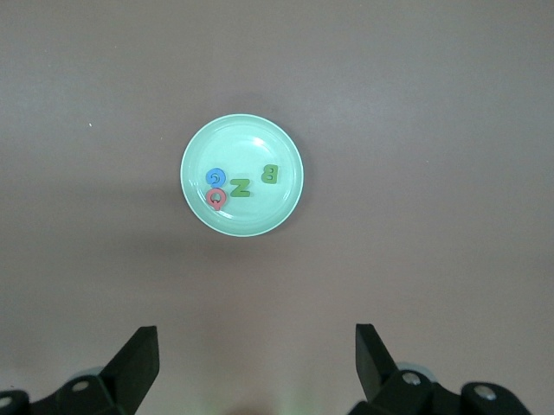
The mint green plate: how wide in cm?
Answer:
19.8
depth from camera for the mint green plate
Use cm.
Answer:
55.6
